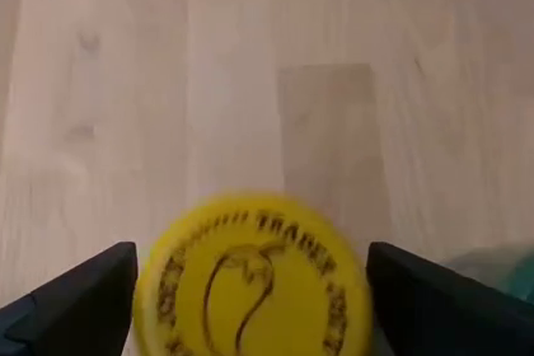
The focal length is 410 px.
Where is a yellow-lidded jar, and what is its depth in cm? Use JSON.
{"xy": [248, 304], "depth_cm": 8.0}
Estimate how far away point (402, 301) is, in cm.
9.0
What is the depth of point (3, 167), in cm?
20.4
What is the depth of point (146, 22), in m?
0.22
